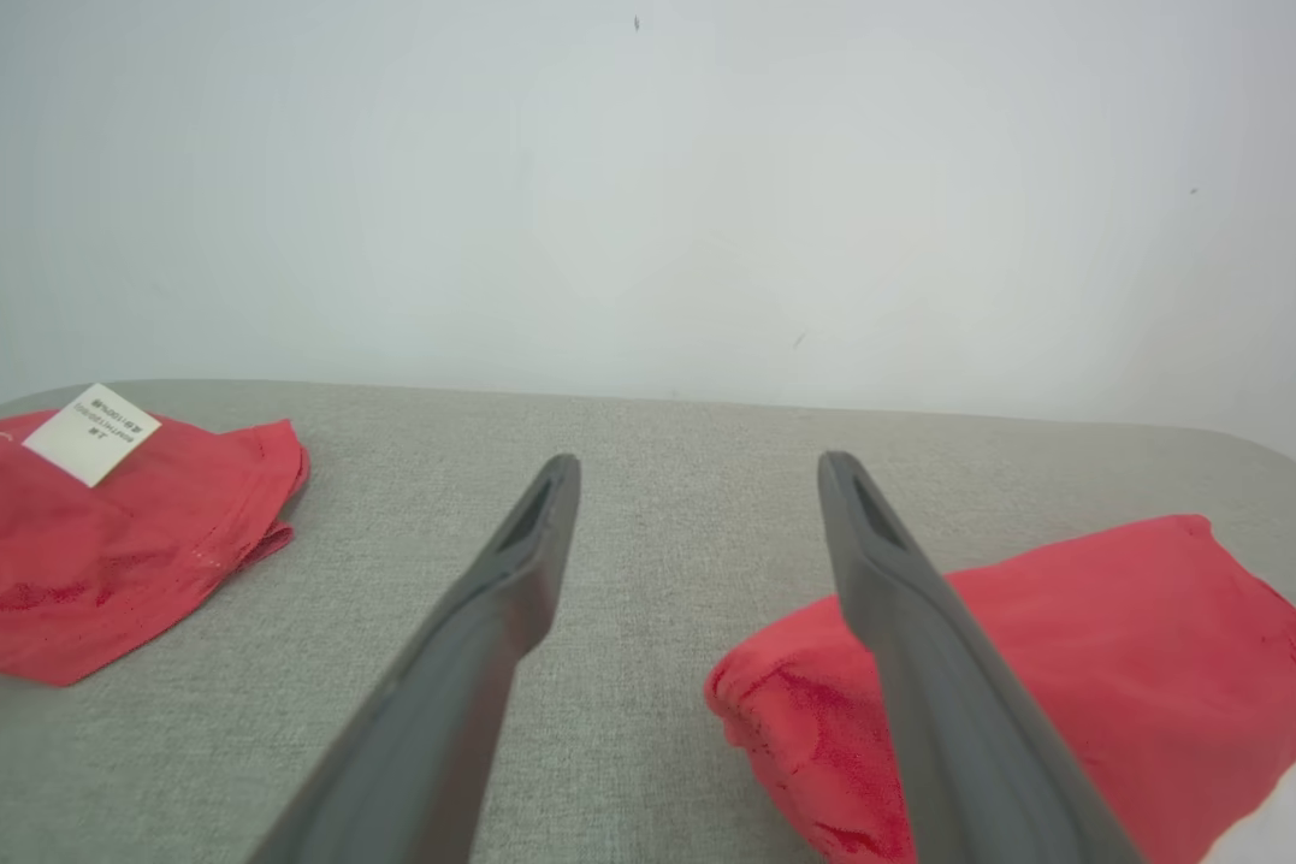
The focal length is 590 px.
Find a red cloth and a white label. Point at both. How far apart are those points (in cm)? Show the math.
Red cloth: at (69, 567), depth ≈ 20.7 cm
White label: at (95, 432), depth ≈ 21.9 cm
Offset across the image ≈ 5.1 cm
Depth offset = 21.9 - 20.7 = 1.2 cm
Distance = sqrt(offset across the image^2 + depth offset^2) = sqrt(5.1^2 + 1.2^2) = 5.2 cm
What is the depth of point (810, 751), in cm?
14.4
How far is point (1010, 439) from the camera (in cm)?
44.2
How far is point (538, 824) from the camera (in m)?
0.18
